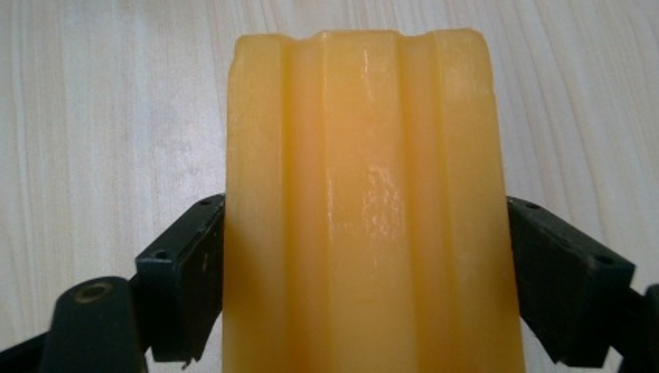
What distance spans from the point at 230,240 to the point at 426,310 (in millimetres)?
47

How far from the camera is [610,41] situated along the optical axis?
18.2 centimetres

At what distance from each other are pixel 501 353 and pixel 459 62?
6.8 centimetres

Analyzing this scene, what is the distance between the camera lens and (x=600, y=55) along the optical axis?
0.181 m

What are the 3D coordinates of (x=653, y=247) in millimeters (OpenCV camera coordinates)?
(159, 30, 165)

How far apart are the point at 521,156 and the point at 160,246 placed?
17.2 centimetres

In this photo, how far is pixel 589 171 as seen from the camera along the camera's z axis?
171mm

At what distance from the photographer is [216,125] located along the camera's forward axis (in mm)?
180

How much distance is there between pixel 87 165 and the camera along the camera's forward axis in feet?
0.584

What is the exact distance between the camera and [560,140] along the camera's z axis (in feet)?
0.570

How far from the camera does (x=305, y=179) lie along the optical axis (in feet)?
0.262

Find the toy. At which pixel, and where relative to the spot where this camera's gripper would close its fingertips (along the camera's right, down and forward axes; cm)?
(366, 210), offset (0.0, -0.1, -3.6)

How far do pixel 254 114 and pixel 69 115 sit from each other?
16.0cm

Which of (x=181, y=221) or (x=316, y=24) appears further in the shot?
(x=316, y=24)

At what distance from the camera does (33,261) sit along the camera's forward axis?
170 mm

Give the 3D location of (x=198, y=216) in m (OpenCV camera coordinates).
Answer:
(-0.031, 0.007, 0.080)

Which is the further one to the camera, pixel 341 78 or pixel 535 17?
pixel 535 17

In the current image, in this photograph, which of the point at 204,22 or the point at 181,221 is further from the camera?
the point at 204,22
